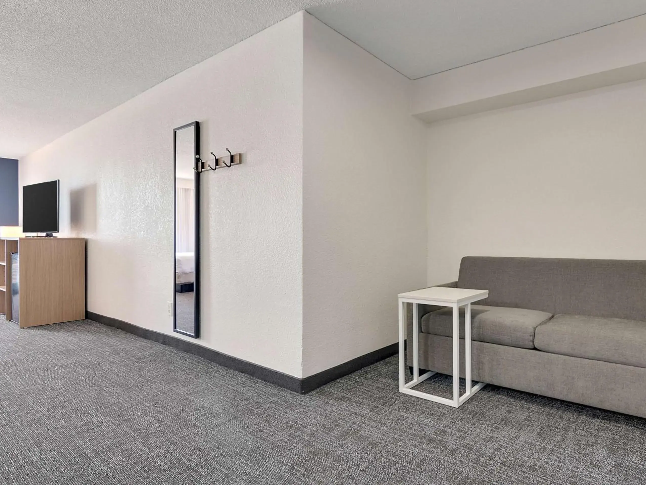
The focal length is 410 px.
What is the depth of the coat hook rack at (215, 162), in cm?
316.4
